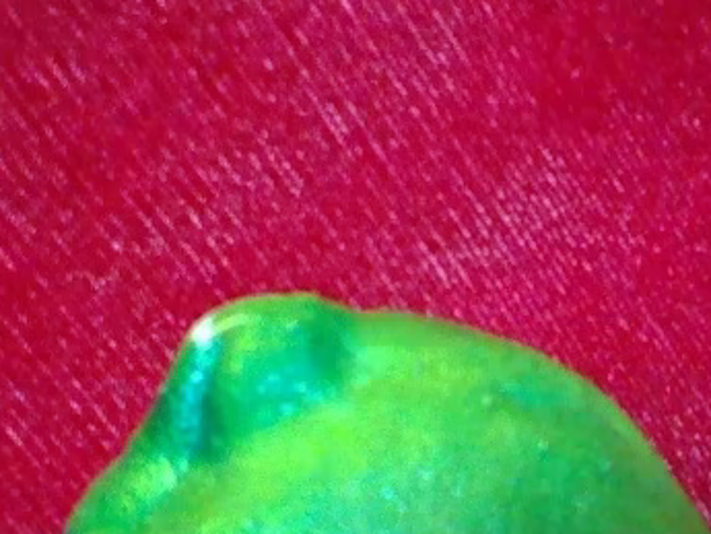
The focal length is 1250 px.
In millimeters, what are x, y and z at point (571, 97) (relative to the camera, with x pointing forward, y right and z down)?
(135, 23, -18)

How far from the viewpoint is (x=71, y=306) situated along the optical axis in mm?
141

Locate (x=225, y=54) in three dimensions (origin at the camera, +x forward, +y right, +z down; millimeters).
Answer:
(135, -14, -22)

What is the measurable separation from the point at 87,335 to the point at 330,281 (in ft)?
0.093

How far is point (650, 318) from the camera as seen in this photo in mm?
141

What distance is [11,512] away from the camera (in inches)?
5.82

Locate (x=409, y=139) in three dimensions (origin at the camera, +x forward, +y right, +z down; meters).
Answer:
(0.136, 0.006, -0.014)

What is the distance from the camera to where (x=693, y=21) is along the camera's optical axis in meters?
0.133

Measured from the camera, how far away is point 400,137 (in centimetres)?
13.6

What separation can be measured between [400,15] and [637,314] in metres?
0.042

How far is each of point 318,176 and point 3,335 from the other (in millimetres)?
40

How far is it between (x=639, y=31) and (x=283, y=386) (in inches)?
2.35

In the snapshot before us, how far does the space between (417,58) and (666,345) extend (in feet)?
0.140

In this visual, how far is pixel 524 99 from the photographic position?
0.135 metres

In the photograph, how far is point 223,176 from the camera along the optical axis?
0.452 ft

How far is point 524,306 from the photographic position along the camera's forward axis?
141mm

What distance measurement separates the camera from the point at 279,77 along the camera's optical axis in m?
0.135
